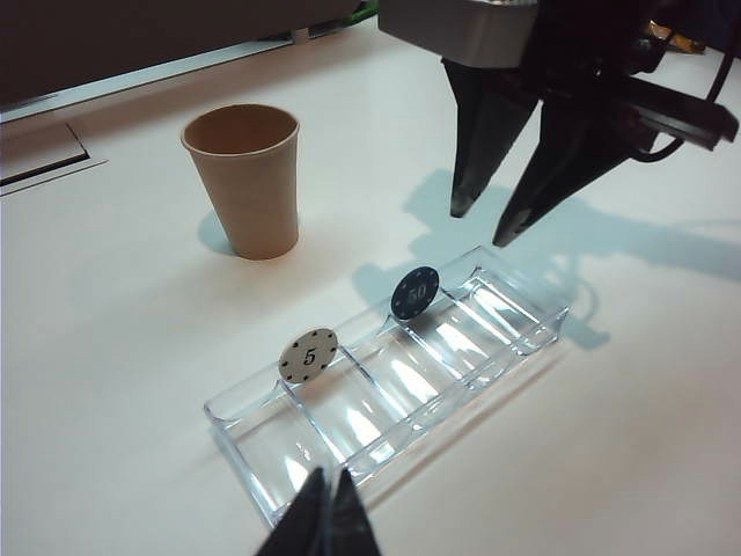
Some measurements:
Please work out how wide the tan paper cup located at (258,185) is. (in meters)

0.061 meters

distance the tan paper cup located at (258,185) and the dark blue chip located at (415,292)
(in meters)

0.123 meters

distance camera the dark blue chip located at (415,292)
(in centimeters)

33.0 centimeters

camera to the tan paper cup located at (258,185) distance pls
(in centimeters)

34.3 centimeters

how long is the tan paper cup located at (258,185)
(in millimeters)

105 millimeters

